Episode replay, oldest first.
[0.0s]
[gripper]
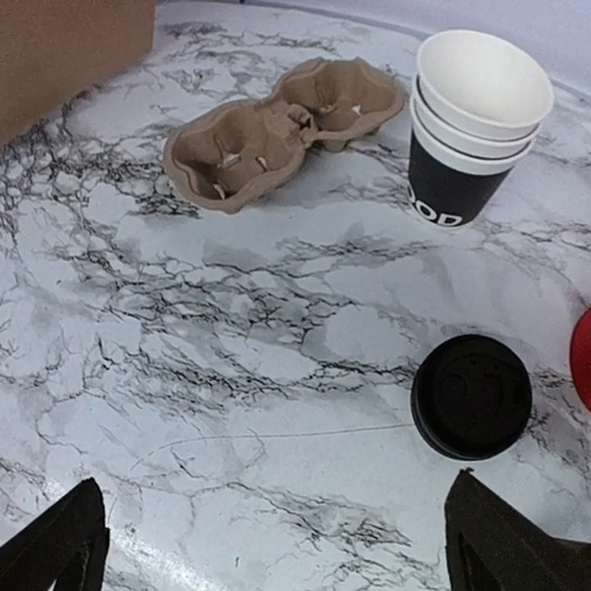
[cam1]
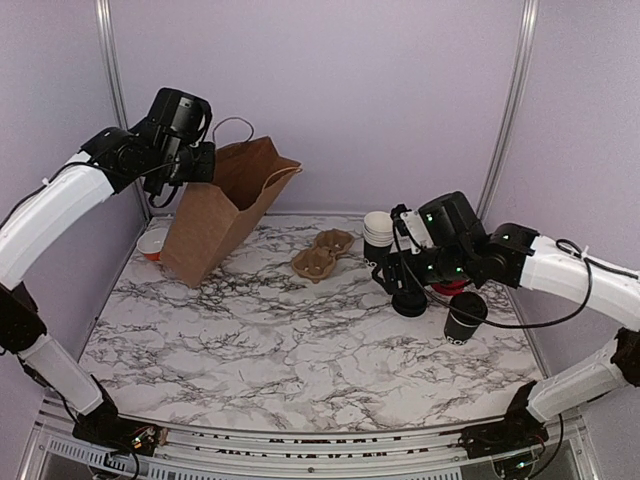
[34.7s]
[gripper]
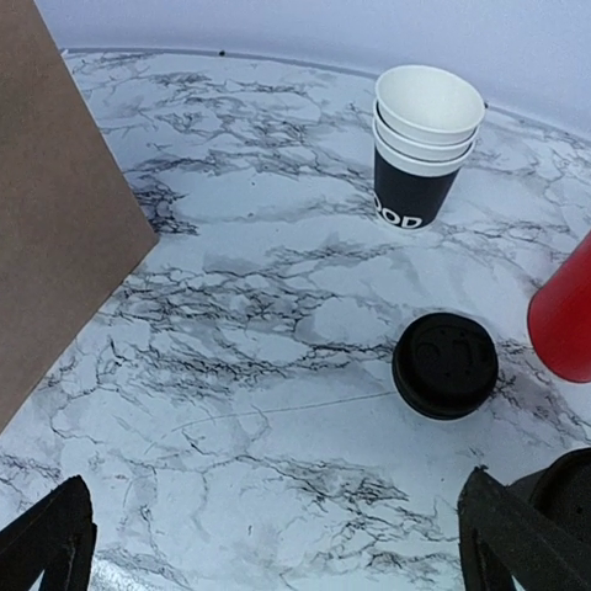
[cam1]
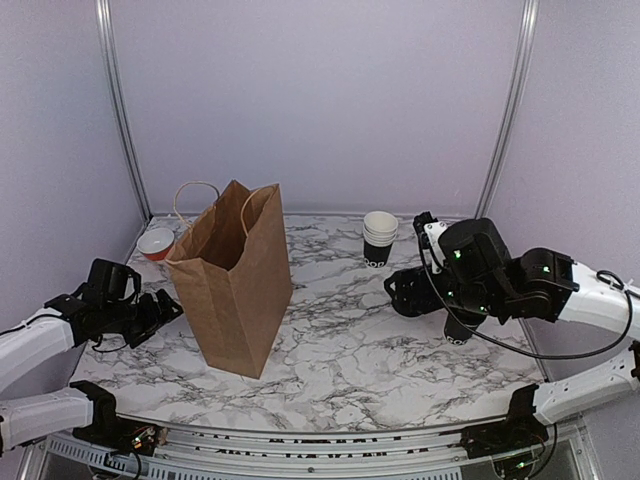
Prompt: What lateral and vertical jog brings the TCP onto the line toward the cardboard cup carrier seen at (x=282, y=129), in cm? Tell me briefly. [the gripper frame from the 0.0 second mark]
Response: It needs 1.0 cm to the right and 6.2 cm up.

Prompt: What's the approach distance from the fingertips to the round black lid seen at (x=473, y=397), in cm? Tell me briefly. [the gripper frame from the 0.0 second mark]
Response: About 13.5 cm.

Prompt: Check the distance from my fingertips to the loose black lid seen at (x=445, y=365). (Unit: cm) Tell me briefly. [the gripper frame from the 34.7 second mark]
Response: That's about 24.9 cm.

